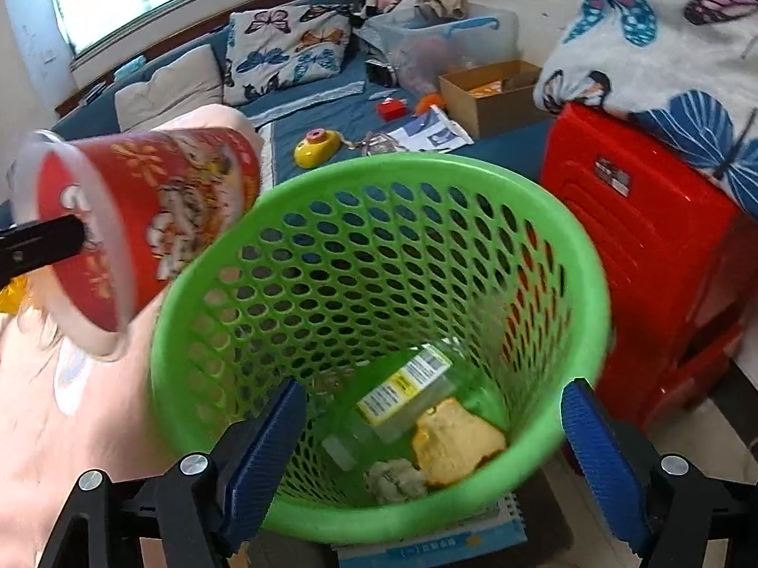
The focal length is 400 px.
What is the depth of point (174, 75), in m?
1.384
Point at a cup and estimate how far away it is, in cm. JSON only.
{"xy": [134, 224], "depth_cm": 10.3}
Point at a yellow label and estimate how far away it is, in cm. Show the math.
Position in the image: (405, 385)
Edge pixels: (364, 417), (441, 353)
Size in the image = √((441 - 364)² + (417 - 353)²) = 100 px
Physical size ≈ 9.9 cm
Distance = focal length × physical size / size in the image = 400 × 9.9 / 100 = 39.6 cm
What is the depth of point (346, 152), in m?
0.940
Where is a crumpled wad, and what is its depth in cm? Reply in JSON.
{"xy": [395, 480], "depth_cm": 32.9}
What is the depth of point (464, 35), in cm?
90.0
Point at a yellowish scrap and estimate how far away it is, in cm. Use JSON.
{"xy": [456, 443], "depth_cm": 34.9}
